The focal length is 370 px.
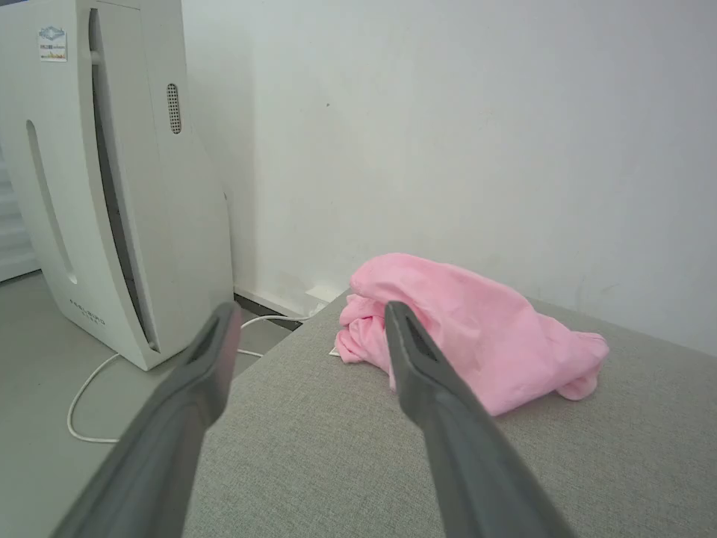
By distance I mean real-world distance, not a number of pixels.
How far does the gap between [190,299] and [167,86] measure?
0.472 metres

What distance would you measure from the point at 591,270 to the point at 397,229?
13.25 inches

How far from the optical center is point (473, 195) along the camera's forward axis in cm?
66.9

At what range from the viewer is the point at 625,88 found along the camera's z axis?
516 mm

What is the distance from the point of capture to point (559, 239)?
2.068 ft

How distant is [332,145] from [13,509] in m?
0.862

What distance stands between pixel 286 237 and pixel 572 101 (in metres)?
0.639

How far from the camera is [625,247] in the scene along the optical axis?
590mm

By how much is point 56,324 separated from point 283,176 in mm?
752

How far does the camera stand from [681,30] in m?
0.467

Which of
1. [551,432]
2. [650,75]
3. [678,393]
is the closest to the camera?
[551,432]

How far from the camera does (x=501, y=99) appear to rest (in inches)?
23.28

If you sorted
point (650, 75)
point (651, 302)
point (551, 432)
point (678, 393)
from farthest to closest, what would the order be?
point (651, 302)
point (650, 75)
point (678, 393)
point (551, 432)

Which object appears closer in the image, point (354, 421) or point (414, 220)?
point (354, 421)

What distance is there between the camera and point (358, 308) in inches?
15.03

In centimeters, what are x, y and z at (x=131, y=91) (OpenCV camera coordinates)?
(-37.1, -29.1, 56.3)

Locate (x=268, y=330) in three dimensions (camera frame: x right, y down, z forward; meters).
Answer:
(-0.250, 0.171, 1.013)

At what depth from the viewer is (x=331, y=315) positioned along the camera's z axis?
1.506 ft

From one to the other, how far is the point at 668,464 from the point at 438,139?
0.535 m

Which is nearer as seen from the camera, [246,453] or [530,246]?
[246,453]

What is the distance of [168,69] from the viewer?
0.608 metres

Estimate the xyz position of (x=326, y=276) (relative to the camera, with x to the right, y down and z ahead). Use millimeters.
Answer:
(-82, 20, 910)

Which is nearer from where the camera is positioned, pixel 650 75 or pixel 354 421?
pixel 354 421
